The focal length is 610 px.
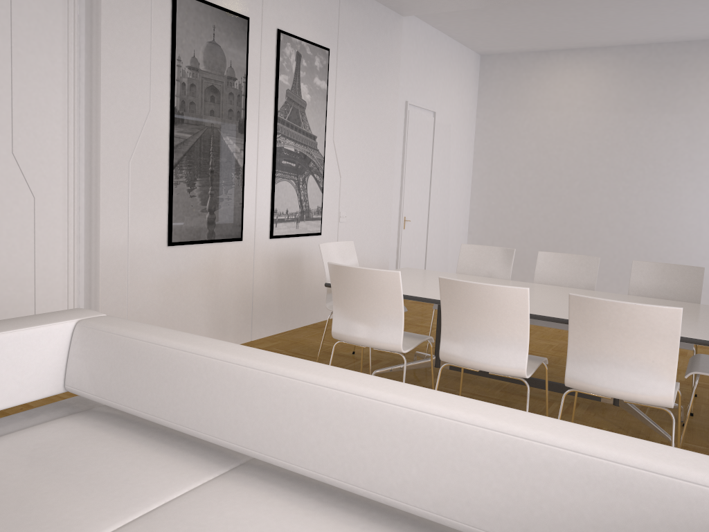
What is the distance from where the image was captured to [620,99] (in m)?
8.58

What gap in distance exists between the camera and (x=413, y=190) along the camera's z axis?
8.01 metres

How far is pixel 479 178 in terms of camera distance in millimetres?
9722

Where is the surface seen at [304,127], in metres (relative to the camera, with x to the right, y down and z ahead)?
(-0.45, -1.15, 5.61)

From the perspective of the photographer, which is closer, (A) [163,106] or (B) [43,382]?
(B) [43,382]

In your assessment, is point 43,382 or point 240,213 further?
point 240,213

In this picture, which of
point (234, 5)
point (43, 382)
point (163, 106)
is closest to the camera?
point (43, 382)

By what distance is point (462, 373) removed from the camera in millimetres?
3694

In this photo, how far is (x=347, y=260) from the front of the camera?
191 inches

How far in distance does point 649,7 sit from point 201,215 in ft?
18.1

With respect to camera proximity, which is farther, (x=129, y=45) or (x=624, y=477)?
(x=129, y=45)

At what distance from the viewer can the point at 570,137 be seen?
8959 millimetres

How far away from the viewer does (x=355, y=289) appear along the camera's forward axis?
3.50 metres

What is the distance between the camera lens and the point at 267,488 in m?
1.71

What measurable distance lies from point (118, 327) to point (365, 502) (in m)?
1.03

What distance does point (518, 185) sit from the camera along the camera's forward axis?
9403mm

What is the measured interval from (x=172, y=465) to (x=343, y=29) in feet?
16.6

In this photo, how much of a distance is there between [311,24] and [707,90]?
18.3 ft

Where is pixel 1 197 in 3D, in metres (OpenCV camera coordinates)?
(-2.03, -0.32, 3.53)

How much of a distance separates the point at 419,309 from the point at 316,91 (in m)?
2.78

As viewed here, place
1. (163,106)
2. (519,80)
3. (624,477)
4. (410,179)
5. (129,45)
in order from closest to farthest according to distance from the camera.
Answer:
(624,477) → (129,45) → (163,106) → (410,179) → (519,80)

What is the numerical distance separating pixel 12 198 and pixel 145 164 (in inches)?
34.3

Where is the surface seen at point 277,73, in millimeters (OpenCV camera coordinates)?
(-657, -1525, 5222)
